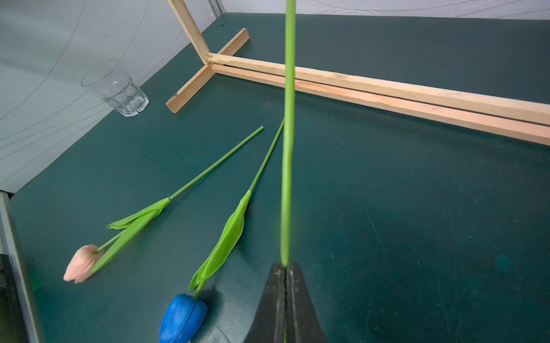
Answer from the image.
Would light from a torch held at the orange tulip at (x=84, y=259) have to travel left or right across the picture to reach the blue tulip at (x=186, y=312)?
right
Suppose the orange tulip at (x=84, y=259) is pushed on its right side, camera view. Does it slide toward the blue tulip at (x=186, y=312)?
no
